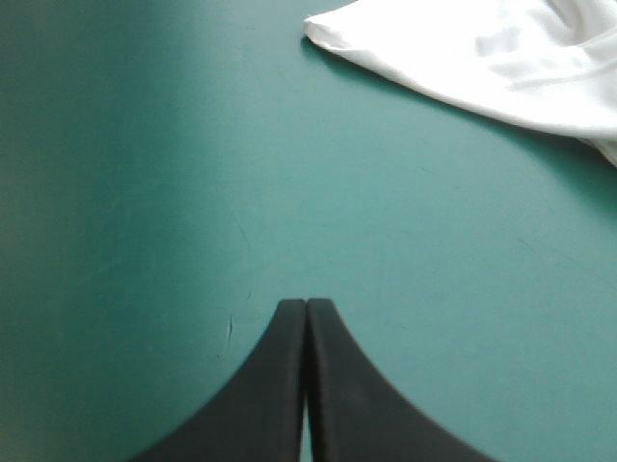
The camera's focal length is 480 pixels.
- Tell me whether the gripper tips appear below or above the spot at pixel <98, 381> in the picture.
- above
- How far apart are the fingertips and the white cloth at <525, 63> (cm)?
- 25.4 centimetres
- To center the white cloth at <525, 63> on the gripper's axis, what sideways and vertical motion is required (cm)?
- right: 13.7 centimetres and up: 5.0 centimetres
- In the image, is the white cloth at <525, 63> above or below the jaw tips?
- above
